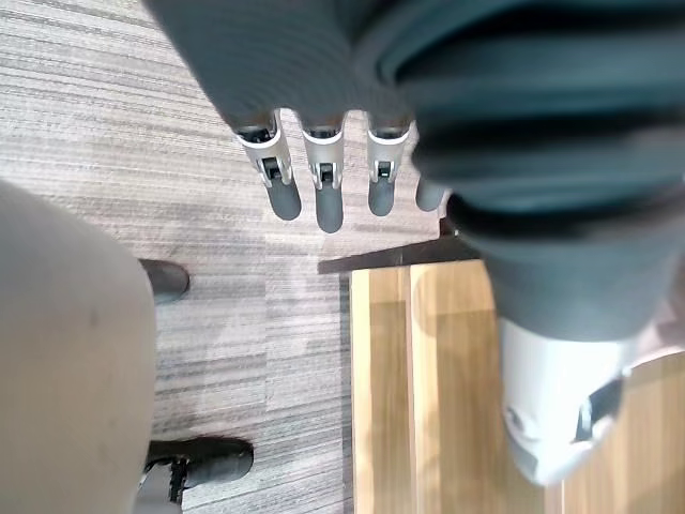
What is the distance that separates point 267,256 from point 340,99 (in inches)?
19.65

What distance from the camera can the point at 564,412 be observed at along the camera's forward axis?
8.2 centimetres

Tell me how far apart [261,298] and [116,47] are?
1.412ft

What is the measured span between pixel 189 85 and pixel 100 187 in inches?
8.23

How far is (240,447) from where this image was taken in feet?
1.679

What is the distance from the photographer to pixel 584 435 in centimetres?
8.9

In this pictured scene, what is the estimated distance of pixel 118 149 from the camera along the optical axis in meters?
0.470

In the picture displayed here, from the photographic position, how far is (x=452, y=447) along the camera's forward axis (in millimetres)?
330

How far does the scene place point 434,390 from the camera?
33.9 cm

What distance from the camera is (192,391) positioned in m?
0.499

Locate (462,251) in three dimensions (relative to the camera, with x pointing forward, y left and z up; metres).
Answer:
(0.248, -0.085, 0.011)

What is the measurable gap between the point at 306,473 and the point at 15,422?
0.549 meters

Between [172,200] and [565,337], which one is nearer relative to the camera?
[565,337]

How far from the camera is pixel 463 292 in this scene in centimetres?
34.0

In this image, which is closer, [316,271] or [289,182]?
[289,182]

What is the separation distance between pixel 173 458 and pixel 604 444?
52.3 cm

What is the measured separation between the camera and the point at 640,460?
8.21 inches

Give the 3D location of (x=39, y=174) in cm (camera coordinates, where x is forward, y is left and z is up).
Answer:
(43.2, 42.5, 12.4)

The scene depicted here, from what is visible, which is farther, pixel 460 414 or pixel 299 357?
pixel 299 357

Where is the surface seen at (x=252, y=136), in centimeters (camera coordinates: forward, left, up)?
(12.4, 3.9, 5.0)

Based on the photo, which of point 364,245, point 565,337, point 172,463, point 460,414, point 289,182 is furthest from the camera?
point 364,245

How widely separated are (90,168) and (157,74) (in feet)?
0.576

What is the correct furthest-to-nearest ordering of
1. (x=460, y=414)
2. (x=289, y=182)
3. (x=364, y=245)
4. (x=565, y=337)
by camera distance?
(x=364, y=245), (x=460, y=414), (x=289, y=182), (x=565, y=337)
